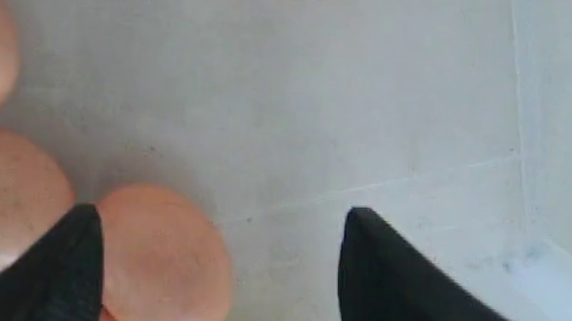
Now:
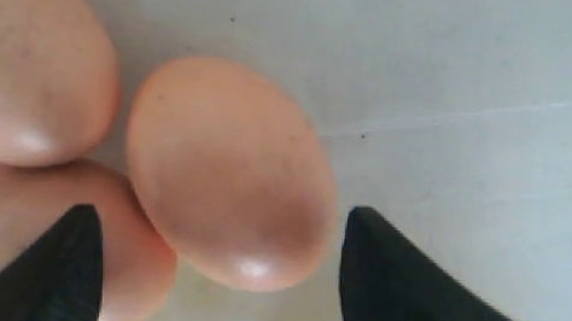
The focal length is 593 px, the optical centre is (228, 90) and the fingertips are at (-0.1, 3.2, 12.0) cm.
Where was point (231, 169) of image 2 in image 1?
[161, 265]
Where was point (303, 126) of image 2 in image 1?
[206, 226]
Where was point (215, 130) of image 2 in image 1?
[149, 240]
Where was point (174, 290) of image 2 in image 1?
out of view
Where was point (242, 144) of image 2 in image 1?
[167, 247]
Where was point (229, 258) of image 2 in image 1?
out of view
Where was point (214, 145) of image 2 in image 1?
[148, 250]
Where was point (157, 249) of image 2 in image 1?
out of view
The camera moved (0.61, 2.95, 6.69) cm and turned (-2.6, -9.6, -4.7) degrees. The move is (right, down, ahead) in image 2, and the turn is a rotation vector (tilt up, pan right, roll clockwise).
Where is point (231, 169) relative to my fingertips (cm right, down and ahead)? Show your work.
In image 1: (161, 265)
Lens distortion: small
With the camera's turn undone = (161, 265) rotated by (2.6, 9.6, 4.7) degrees = (248, 233)
Shift in y = 233 - 169 = 64 px
Pixels from centre = 233 - 90 = 143 px
Depth = (focal length × move down - pixels from centre × move ahead) / shift = (593 × 2.95 - 143 × 6.69) / 64 = (1749.35 - 956.67) / 64 = 792.68 / 64 = 12.4 cm
Right of the camera = (x - centre x) × depth / focal length = (231 - 228) × 12.4 / 593 = 0.1 cm
Down from the camera = (y - centre y) × depth / focal length = (169 - 90) × 12.4 / 593 = 1.7 cm
From the fingertips = (right, down, depth) - fingertips = (0.1, 1.7, 12.4) - (-0.1, 3.2, 12.0) = (0.2, -1.5, 0.4) cm
Would the fingertips close on that exact spot? maybe
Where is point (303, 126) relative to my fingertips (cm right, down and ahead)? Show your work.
In image 1: (206, 226)
Lens distortion: small
With the camera's turn undone = (206, 226) rotated by (2.6, 9.6, 4.7) degrees = (295, 201)
Shift in y = 201 - 126 = 75 px
Pixels from centre = 201 - 90 = 111 px
Depth = (focal length × move down - pixels from centre × move ahead) / shift = (593 × 2.95 - 111 × 6.69) / 75 = (1749.35 - 742.59) / 75 = 1006.76 / 75 = 13.4 cm
Right of the camera = (x - centre x) × depth / focal length = (303 - 228) × 13.4 / 593 = 1.7 cm
Down from the camera = (y - centre y) × depth / focal length = (126 - 90) × 13.4 / 593 = 0.8 cm
From the fingertips = (right, down, depth) - fingertips = (1.7, 0.8, 13.4) - (-0.1, 3.2, 12.0) = (1.8, -2.4, 1.4) cm
Would the fingertips close on that exact spot? no
